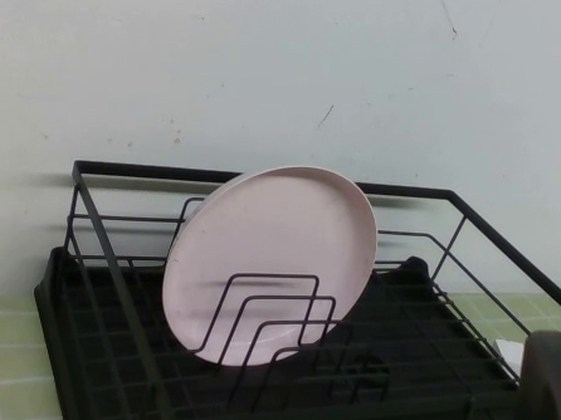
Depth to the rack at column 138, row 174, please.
26.5 in
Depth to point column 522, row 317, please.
35.9 in
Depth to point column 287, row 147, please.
29.4 in
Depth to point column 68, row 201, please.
27.0 in
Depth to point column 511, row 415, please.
27.5 in
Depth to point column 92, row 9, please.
23.8 in
